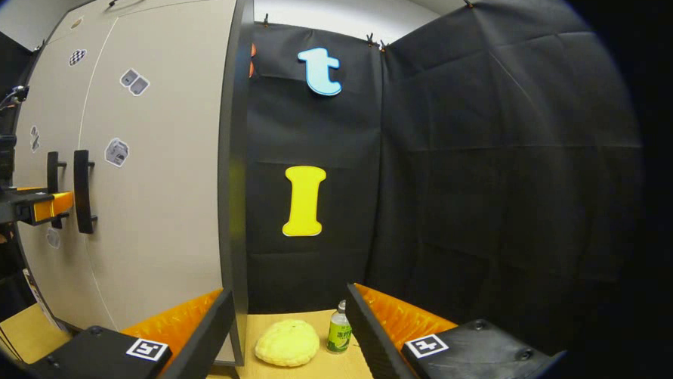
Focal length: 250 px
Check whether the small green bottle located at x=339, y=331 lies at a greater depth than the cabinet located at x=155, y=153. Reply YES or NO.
YES

